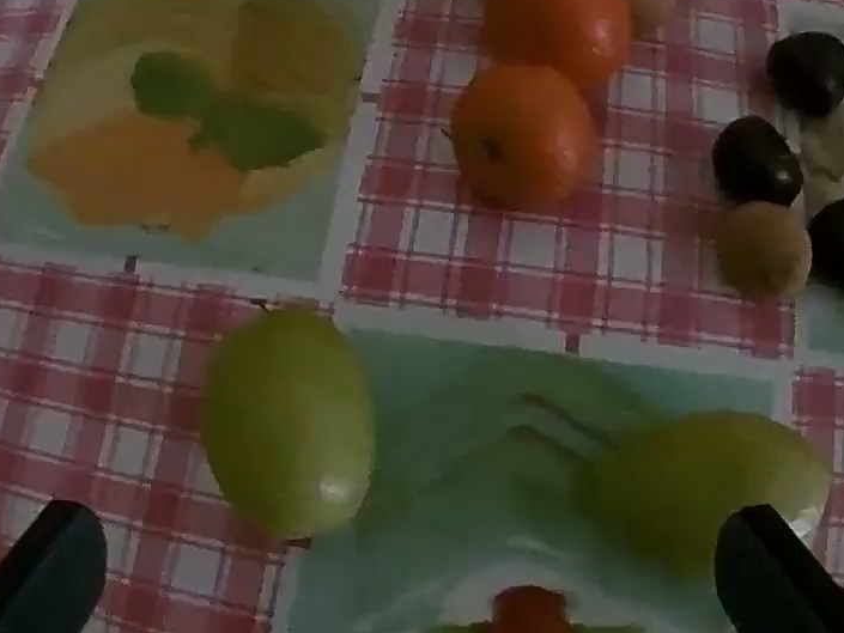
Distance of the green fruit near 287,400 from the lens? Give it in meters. 0.15 meters
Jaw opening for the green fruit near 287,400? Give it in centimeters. 4 centimeters
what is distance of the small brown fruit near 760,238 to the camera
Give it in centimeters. 17 centimeters
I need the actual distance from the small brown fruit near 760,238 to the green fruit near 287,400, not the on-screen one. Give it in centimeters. 12 centimeters
